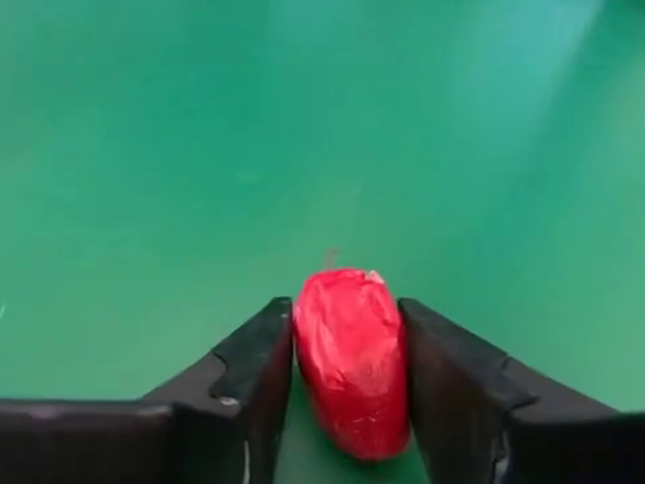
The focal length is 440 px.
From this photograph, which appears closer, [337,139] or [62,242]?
[62,242]

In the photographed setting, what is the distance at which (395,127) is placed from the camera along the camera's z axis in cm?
18.2

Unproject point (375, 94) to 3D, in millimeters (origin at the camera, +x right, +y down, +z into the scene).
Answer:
(23, -66, 197)

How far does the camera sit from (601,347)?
12.3 cm

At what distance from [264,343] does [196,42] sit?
18.4 centimetres

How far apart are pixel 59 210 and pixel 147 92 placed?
0.072m

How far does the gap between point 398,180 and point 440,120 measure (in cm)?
4.6

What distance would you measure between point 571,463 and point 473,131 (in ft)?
0.527

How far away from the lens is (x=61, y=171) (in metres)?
0.145

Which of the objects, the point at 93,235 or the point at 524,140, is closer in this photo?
the point at 93,235

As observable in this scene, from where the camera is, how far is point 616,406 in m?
0.113

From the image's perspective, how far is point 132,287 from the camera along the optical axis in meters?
0.118

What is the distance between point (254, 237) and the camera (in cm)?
13.5

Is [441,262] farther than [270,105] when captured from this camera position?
No

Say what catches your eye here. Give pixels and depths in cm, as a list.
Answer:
- red chili pepper (351, 356): 8.8 cm

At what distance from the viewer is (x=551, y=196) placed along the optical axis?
163 mm

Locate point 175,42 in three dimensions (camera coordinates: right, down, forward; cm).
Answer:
(-7.3, -9.9, 21.1)

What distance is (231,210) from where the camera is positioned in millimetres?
141
